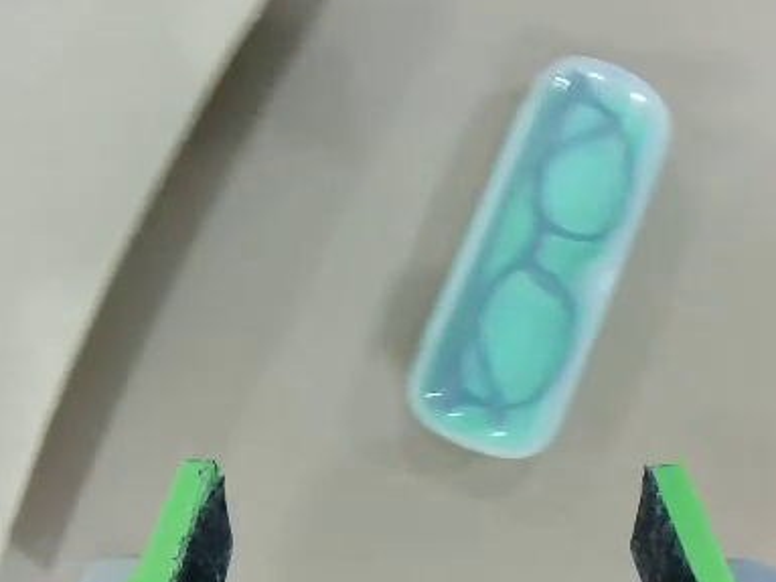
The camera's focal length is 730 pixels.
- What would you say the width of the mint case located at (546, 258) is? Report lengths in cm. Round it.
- About 7 cm
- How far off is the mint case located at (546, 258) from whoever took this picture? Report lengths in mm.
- About 299 mm
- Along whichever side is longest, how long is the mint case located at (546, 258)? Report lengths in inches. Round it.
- About 7 in
